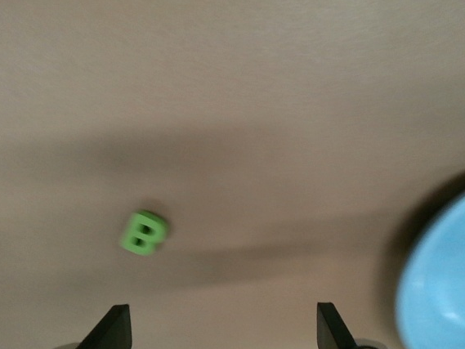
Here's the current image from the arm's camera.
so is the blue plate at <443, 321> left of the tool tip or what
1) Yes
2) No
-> 2)
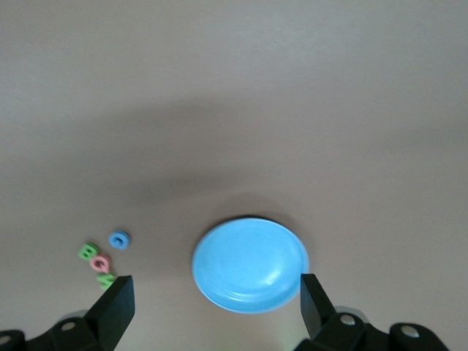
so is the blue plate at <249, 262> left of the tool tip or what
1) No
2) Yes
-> 1)
